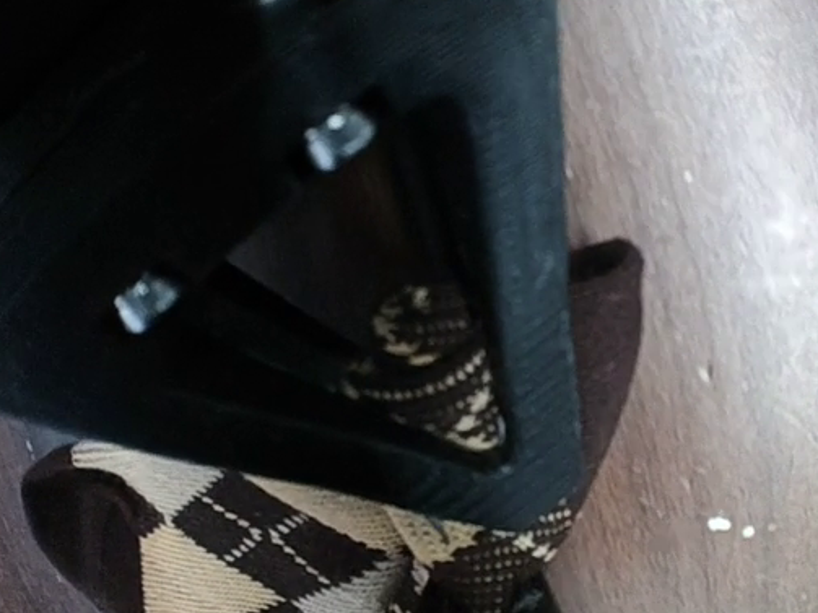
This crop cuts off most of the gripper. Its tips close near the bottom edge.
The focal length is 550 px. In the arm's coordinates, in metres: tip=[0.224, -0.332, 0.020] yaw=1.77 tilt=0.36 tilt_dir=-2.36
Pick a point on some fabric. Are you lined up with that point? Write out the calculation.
Fabric: pixel (194, 552)
Where the gripper would land: (486, 591)
Gap right in the image ≈ -0.079 m
Gap up in the image ≈ -0.013 m, ignoring height (the point only appears above the landing spot because of the viewpoint)
Image right, in the arm's axes = (cos(yaw), sin(yaw)) = (cos(1.77), sin(1.77)) = (-0.198, 0.980)
Image up, in the arm's axes = (-sin(yaw), cos(yaw)) = (-0.980, -0.198)
Move = gap right × image right + gap up × image up = -0.079 × (-0.198, 0.980) + (-0.013) × (-0.980, -0.198) = (0.028, -0.075) m
Target = tip + move = (0.224, -0.332) + (0.028, -0.075) = (0.252, -0.407) m
Distance to move = √(0.028² + (-0.075)²) = 0.080 m
Lined up (within 0.02 m)? 0.080 ≥ 0.02, so no
